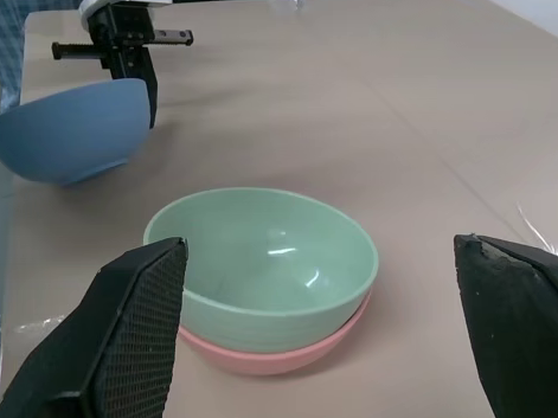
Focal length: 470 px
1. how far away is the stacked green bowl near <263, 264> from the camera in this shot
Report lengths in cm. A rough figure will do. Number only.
33
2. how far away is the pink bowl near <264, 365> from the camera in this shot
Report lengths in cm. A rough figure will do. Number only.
25
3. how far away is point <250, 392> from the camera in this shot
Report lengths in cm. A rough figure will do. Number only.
27
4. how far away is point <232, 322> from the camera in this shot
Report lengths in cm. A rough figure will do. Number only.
23
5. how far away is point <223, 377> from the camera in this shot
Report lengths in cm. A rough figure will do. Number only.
28
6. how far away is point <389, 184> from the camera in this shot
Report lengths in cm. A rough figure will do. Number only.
43
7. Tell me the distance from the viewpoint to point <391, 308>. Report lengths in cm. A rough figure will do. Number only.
32
